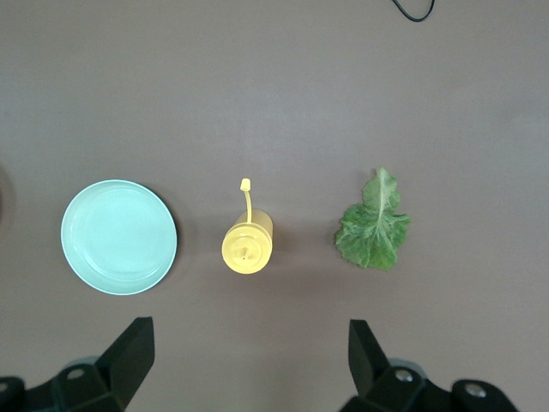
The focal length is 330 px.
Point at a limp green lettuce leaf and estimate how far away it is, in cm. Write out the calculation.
Pixel: (369, 238)
Edges: (356, 263), (396, 183)
Apparent size = √((396 − 356)² + (263 − 183)²) = 89 px
True size ≈ 15.3 cm
Distance from the camera = focal length × true size ÷ apparent size = 330 × 15.3 ÷ 89 = 56.7 cm
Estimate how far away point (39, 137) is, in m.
0.57
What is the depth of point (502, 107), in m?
0.54
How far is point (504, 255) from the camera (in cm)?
56.8
